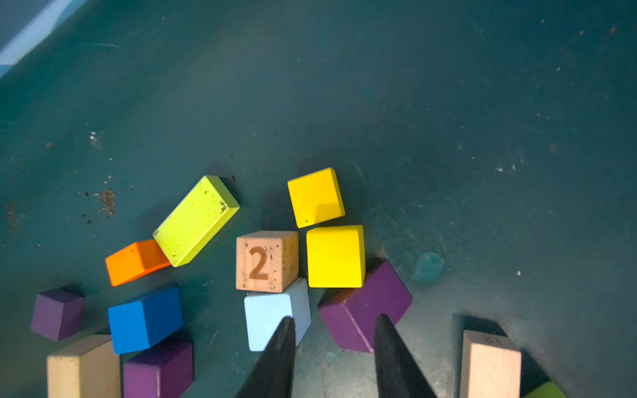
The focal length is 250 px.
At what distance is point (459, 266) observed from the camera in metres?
0.15

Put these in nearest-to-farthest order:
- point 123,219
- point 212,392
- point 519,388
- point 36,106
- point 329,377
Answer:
point 519,388, point 329,377, point 212,392, point 123,219, point 36,106

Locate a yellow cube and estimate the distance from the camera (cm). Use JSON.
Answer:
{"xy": [335, 257], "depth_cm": 13.6}

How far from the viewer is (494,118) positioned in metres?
0.14

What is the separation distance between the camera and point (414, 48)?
15.6cm

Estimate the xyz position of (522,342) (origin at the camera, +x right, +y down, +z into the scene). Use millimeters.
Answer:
(117, 77, 137)

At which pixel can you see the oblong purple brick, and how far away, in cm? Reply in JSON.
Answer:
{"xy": [364, 308], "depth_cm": 13.6}

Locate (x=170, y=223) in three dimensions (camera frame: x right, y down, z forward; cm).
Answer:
(-10.4, 1.6, 17.9)

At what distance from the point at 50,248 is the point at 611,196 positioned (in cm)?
41.3

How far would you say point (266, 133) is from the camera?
0.18 m

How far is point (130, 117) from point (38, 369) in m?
0.22

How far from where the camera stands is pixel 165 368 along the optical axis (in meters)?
0.17

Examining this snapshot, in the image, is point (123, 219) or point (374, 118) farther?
point (123, 219)

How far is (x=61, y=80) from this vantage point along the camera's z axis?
231 mm

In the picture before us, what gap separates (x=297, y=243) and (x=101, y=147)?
0.19 m

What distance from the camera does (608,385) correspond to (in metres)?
0.13

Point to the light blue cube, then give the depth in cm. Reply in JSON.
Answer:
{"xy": [271, 312], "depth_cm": 14.3}

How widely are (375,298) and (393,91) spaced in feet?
0.40

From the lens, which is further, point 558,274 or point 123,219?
point 123,219

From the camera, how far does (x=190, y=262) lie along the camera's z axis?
193mm
